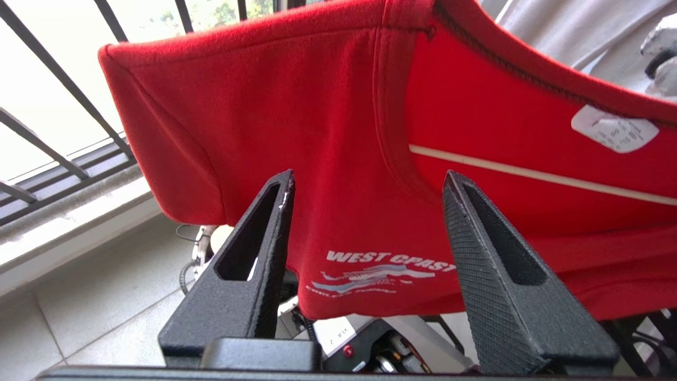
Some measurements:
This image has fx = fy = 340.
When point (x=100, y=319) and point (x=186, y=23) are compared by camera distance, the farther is point (x=100, y=319).
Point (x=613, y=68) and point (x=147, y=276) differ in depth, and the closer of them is point (x=613, y=68).
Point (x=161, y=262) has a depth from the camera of 121.1 cm.
